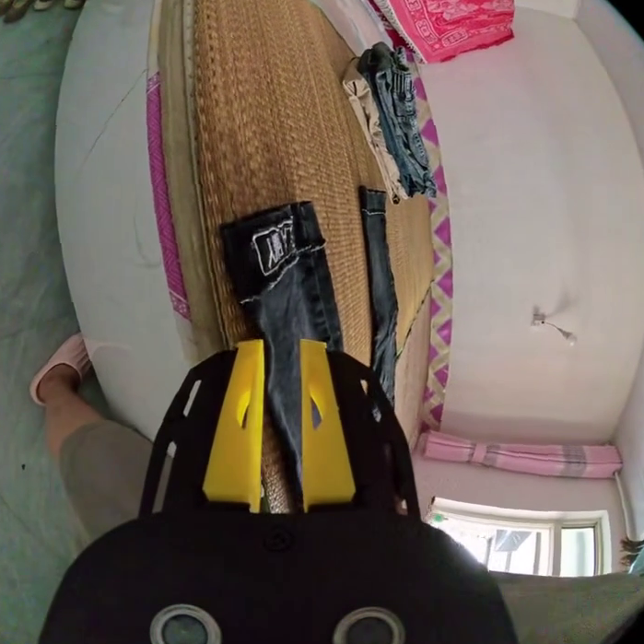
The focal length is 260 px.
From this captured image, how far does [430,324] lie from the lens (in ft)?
6.779

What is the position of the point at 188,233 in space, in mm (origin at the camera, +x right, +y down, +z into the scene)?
(-90, -63, 158)

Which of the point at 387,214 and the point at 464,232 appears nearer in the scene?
the point at 387,214

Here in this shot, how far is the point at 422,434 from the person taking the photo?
230.7cm

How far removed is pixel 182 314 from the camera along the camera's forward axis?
0.173 metres

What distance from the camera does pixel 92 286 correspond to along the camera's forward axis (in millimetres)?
295

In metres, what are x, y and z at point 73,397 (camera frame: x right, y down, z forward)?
(-0.607, 0.178, 0.426)

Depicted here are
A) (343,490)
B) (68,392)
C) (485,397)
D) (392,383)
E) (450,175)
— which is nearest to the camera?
(343,490)

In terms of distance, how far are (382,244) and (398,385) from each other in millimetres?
536

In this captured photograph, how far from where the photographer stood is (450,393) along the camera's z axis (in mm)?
2205

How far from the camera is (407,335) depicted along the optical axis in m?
0.945

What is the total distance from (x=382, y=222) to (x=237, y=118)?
0.426 metres

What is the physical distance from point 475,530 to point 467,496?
311mm

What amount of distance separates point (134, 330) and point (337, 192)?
12.85 inches

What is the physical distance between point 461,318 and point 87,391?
91.76 inches

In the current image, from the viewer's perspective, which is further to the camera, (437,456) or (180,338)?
(437,456)

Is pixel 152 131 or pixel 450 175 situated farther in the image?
pixel 450 175

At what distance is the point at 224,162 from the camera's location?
162 mm

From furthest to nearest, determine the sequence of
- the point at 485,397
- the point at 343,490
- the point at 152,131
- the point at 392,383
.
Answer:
the point at 485,397 → the point at 392,383 → the point at 152,131 → the point at 343,490

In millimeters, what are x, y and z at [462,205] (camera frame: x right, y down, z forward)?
(1071, -869, 1709)

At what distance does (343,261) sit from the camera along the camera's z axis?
37.4 centimetres

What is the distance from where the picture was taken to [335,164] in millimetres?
356

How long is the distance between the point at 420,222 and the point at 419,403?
1310 mm
